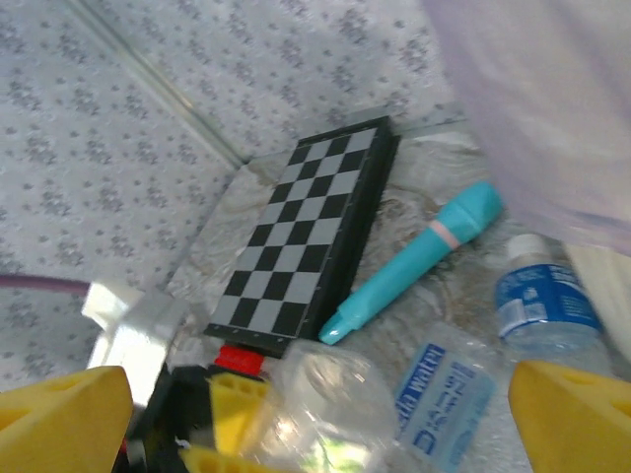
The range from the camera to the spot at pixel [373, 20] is 47.1 cm.
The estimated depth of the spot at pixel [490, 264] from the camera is 37.5 cm.
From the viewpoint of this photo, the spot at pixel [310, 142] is 63.7 cm away.
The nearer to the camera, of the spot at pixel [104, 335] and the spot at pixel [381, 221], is the spot at pixel [104, 335].
